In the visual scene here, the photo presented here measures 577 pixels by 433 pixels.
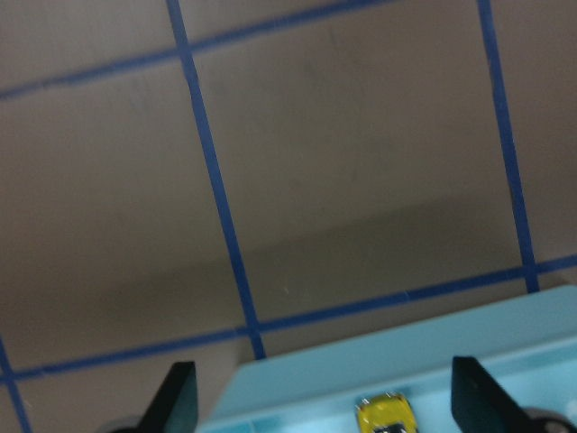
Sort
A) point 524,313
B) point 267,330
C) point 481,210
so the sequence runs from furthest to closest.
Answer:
point 267,330, point 481,210, point 524,313

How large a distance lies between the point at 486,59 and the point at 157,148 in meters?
0.278

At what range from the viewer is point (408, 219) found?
0.346 m

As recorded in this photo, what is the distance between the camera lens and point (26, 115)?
0.360m

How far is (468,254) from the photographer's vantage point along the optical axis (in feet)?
1.135

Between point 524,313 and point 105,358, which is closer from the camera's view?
point 524,313

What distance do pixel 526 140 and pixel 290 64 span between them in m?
0.199

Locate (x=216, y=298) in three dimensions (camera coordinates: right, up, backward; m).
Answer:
(-0.068, -0.074, -0.366)

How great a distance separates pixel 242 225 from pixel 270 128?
0.282ft

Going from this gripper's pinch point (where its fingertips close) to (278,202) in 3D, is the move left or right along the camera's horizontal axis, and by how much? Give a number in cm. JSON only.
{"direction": "left", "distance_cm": 2.4}

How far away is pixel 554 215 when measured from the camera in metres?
0.337

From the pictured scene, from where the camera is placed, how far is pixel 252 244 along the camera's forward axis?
358 mm

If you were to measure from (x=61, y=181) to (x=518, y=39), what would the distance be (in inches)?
15.62

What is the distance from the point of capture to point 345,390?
11.02 inches

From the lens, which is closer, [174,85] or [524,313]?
[524,313]

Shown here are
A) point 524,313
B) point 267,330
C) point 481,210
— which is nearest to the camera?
point 524,313

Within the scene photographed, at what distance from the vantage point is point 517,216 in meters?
0.340

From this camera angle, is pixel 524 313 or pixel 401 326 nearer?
pixel 524 313

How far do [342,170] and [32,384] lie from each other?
350 mm

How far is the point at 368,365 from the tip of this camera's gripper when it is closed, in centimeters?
15.9

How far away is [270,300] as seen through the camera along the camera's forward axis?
0.363 meters

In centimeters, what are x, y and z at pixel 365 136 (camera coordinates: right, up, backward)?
(5.9, 6.3, -34.2)

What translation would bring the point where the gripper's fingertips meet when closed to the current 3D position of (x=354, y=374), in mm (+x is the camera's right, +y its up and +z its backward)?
(33, -55, -138)

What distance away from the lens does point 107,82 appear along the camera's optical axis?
1.155 feet

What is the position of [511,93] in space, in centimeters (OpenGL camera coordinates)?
(17.3, 9.5, -33.0)

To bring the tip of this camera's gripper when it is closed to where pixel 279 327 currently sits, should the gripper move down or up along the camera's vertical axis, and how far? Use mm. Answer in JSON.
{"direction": "down", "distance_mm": 40}

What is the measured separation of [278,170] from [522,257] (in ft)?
0.704
